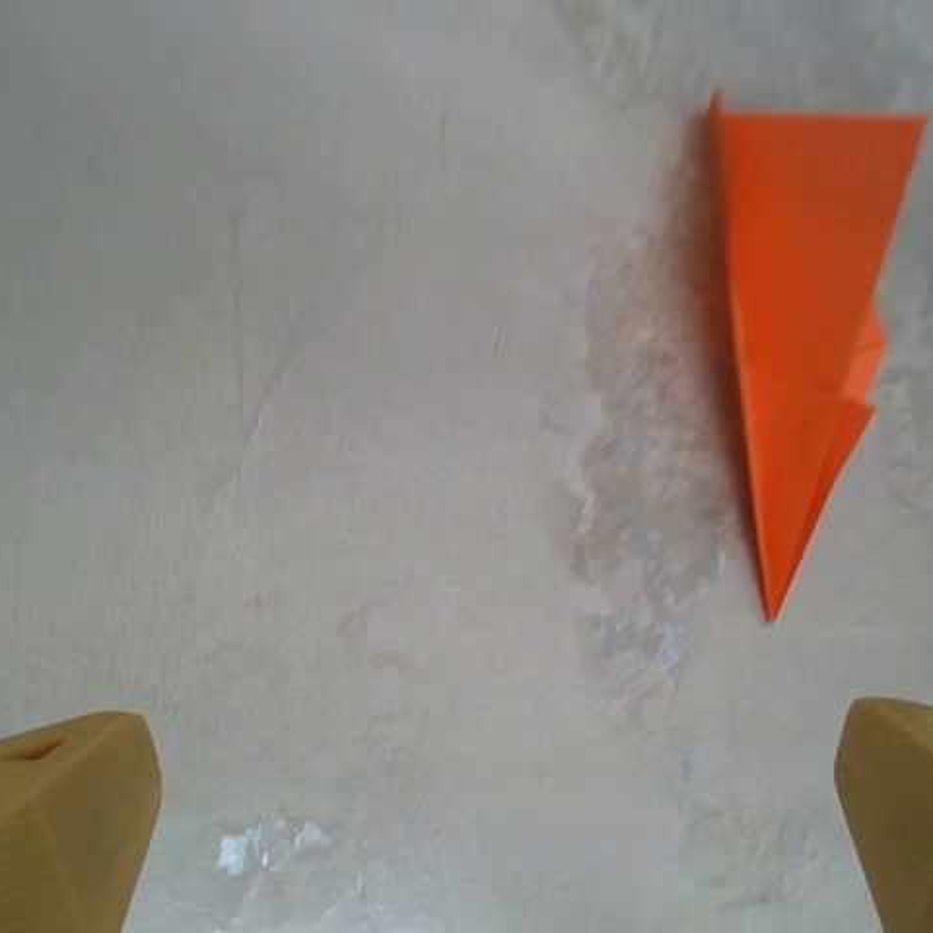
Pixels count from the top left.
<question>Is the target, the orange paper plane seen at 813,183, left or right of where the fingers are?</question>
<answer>right</answer>
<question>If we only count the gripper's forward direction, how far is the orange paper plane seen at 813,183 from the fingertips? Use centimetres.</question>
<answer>~22.4 cm</answer>
